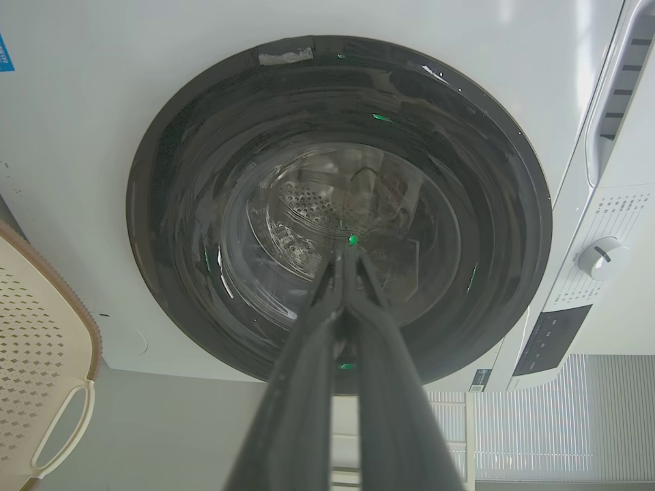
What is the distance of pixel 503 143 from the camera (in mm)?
310

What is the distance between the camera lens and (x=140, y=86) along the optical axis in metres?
0.354

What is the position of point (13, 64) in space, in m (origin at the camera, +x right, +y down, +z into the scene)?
(-0.345, -0.198, 0.364)

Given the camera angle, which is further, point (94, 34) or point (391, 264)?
point (391, 264)

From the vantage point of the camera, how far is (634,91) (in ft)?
0.979

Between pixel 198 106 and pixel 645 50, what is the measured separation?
435mm

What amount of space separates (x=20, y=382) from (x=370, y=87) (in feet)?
1.955

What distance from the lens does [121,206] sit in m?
0.446

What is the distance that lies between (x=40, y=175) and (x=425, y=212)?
19.48 inches

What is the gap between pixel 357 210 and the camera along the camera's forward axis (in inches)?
17.61

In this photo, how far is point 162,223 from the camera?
413 mm

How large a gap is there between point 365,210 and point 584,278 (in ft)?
1.049

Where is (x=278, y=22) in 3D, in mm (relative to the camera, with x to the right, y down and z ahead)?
(-45, -206, 301)

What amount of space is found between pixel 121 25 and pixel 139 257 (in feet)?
0.845

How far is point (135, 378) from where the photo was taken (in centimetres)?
77.1

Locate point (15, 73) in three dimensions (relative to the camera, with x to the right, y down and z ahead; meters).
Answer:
(-0.347, -0.190, 0.370)

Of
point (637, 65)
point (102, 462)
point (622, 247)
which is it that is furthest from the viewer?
point (102, 462)

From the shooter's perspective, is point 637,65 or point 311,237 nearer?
point 637,65

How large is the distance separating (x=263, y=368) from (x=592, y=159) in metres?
0.513

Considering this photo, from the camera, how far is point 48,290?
42.9 cm

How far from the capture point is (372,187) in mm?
420

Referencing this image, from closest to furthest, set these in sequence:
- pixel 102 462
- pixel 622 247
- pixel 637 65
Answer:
1. pixel 637 65
2. pixel 622 247
3. pixel 102 462
